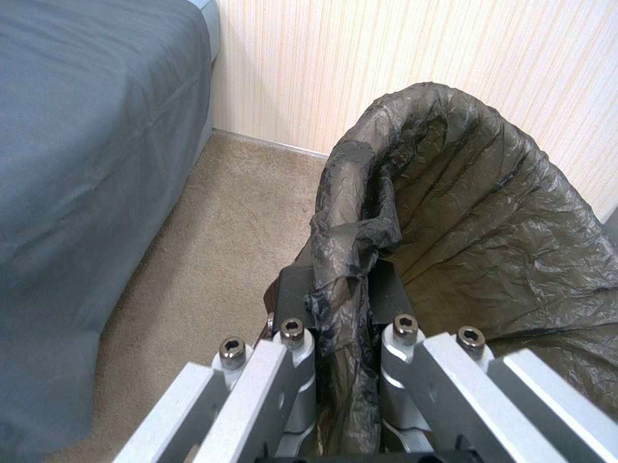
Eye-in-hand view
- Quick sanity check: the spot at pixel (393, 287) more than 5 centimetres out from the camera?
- Yes.
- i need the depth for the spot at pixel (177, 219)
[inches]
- 27.0 inches.
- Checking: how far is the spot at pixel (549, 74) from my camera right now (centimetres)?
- 75.5 centimetres.
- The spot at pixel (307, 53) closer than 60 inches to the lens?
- Yes.
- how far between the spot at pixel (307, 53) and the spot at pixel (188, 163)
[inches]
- 14.7 inches.
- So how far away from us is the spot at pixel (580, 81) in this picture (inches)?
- 29.8 inches.
